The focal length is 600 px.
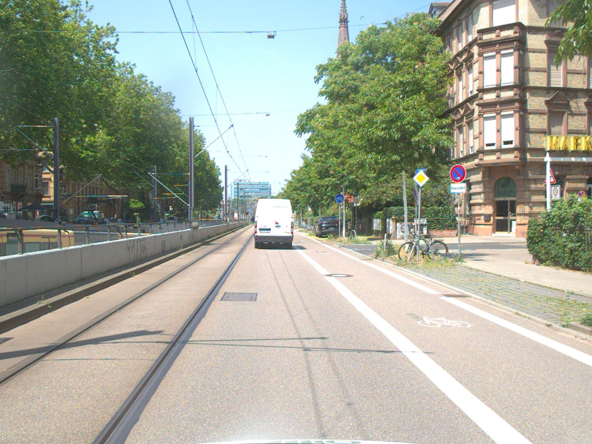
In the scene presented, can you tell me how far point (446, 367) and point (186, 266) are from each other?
1411 cm

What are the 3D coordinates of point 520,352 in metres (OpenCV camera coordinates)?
(2.65, 1.47, 7.14)

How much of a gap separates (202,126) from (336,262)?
653 inches

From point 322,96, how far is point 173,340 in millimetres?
42270

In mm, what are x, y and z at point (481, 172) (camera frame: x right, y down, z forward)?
(12435, -3124, 40277)

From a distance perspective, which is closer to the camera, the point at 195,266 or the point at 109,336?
the point at 109,336

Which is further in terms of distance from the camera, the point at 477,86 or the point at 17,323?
the point at 477,86

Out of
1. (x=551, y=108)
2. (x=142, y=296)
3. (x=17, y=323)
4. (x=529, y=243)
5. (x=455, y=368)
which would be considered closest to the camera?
(x=455, y=368)

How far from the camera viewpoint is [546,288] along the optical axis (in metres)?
13.2

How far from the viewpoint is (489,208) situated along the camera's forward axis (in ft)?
131

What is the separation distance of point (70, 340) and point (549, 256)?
15166mm

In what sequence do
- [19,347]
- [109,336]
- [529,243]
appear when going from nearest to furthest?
[19,347] < [109,336] < [529,243]

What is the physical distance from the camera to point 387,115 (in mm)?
21545

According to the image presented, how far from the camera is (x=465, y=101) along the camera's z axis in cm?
4271

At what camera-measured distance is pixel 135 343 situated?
730cm

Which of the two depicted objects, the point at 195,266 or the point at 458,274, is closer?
the point at 458,274

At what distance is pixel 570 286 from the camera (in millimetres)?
12980

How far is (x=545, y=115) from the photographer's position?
3887 centimetres

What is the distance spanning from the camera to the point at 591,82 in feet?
131

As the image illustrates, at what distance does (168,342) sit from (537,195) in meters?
35.8

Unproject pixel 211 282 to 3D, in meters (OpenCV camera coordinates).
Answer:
(-2.05, 1.39, 14.40)

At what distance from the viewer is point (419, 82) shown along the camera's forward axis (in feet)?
73.9

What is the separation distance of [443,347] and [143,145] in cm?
7537
